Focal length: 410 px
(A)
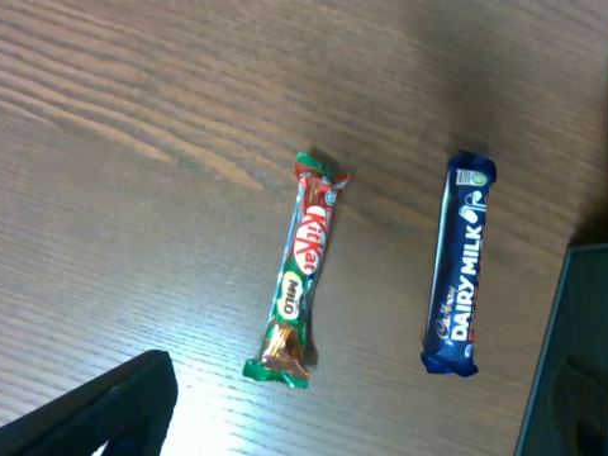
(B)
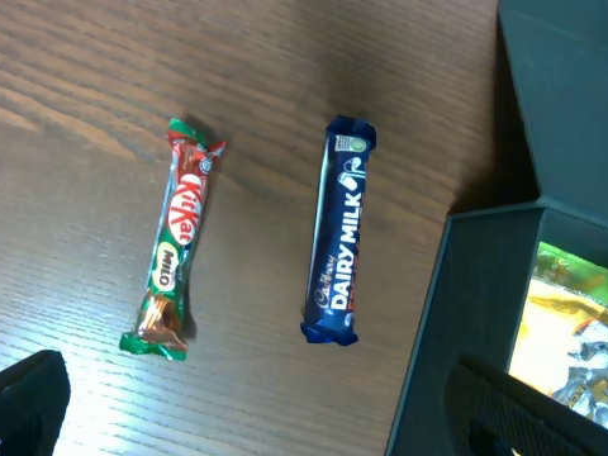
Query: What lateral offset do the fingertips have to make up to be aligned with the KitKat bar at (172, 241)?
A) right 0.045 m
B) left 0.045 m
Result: B
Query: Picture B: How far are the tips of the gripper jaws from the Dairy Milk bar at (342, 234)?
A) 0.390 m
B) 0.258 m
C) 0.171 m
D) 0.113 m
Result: C
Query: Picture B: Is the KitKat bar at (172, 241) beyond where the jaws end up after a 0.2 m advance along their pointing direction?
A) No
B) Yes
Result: A
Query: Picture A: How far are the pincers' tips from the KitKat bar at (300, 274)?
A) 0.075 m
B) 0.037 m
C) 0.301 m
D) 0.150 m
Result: D
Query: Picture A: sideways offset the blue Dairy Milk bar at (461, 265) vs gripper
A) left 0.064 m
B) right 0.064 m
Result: B
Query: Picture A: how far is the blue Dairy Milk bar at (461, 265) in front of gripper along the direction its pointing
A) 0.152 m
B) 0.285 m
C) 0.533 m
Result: A
